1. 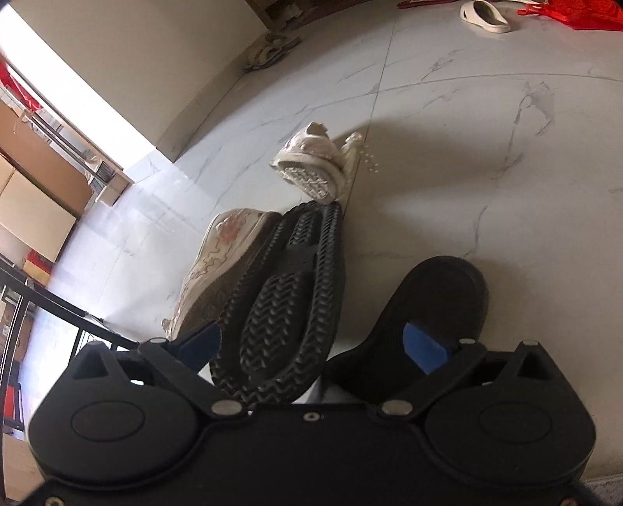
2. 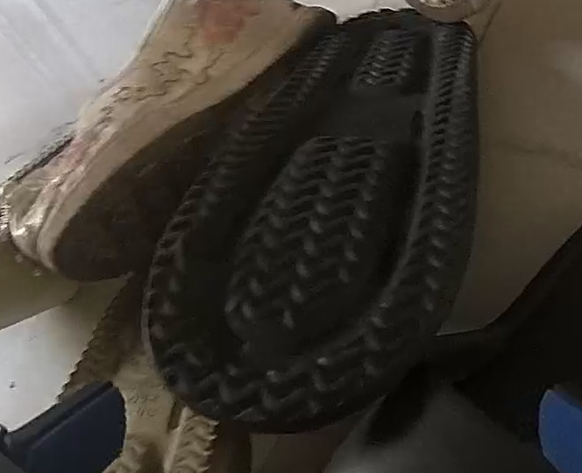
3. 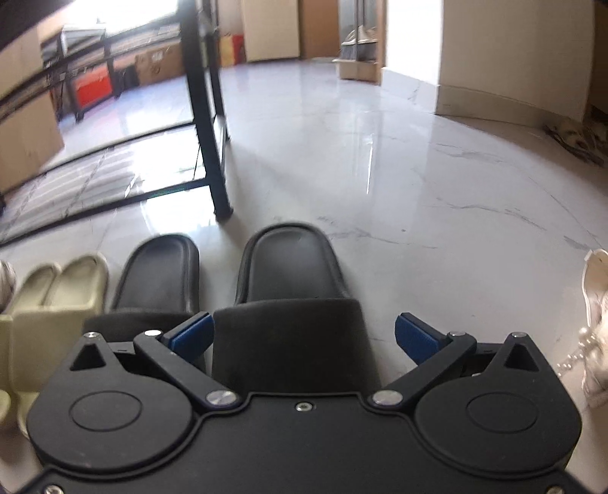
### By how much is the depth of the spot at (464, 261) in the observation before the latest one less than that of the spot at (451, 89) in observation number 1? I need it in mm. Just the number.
181

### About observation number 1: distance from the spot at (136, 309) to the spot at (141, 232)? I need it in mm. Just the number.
310

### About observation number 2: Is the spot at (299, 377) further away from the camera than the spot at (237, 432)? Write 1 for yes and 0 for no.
0

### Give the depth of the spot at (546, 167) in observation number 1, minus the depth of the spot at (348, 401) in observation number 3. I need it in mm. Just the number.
203

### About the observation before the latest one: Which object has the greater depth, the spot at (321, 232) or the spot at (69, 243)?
spot at (69, 243)

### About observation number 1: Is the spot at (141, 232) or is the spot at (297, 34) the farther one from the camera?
spot at (297, 34)

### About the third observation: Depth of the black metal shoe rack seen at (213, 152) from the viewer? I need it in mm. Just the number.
296

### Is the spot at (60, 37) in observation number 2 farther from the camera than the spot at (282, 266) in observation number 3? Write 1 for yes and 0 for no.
1

